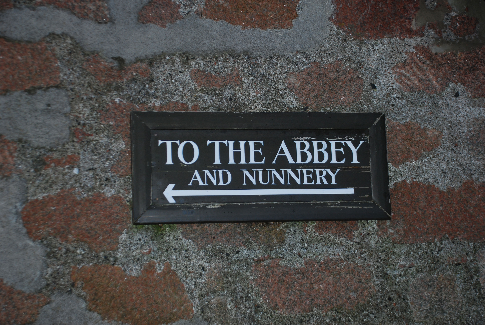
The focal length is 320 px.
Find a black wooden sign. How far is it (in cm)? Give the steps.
Location: (257, 166)
Opposite edges: (133, 166), (385, 168)
Size in pixels = sqrt((385 - 133)**2 + (168 - 166)**2) = 252 px
Actual size ~ 50.7 cm
Distance from the camera = focal length * actual size / size in pixels = 320 * 50.7 / 252 = 64.4 cm
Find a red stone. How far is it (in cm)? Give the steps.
Location: (313, 285)
Opposite edges: (253, 282), (373, 285)
Size in pixels = sqrt((373 - 253)**2 + (285 - 282)**2) = 120 px
Actual size ~ 24.2 cm
Distance from the camera = focal length * actual size / size in pixels = 320 * 24.2 / 120 = 64.5 cm
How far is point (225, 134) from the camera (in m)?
0.64
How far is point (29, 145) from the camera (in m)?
0.62
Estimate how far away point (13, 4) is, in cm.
62.8
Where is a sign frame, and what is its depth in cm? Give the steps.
Location: (256, 208)
Opposite edges: (132, 167), (386, 167)
Size in pixels = 386 - 132 = 254 px
Actual size ~ 50.8 cm
Distance from the camera = focal length * actual size / size in pixels = 320 * 50.8 / 254 = 64.0 cm
